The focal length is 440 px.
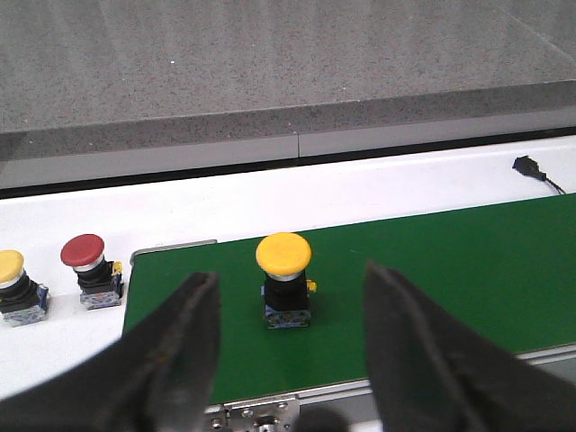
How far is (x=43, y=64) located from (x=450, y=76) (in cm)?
57.1

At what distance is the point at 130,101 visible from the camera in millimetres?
560

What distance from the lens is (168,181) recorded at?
594 mm

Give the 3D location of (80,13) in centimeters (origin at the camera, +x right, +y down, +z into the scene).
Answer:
(-37.1, -32.4, 79.3)

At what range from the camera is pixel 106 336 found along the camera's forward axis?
425mm

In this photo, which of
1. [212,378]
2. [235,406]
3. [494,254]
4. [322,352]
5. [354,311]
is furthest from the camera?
[494,254]

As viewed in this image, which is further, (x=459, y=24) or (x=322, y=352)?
(x=459, y=24)

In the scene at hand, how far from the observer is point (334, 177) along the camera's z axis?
583mm

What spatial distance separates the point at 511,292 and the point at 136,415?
36.0 centimetres

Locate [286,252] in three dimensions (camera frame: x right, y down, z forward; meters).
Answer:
(-0.001, 0.039, 0.301)

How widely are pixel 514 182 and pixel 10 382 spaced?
0.58m

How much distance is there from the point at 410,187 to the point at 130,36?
0.50 m

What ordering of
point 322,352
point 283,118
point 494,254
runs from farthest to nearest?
point 283,118 > point 494,254 > point 322,352

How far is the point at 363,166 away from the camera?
599 mm

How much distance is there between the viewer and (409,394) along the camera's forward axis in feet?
0.28

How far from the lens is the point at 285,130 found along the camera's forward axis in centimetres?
56.4

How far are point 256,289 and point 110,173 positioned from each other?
31.6 cm

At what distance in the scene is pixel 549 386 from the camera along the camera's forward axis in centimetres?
6.6

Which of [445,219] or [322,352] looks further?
[445,219]

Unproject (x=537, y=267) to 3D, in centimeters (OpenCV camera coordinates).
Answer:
(21.1, 6.1, 37.7)

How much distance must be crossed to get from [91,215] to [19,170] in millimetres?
113

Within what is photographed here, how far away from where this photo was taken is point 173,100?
558mm
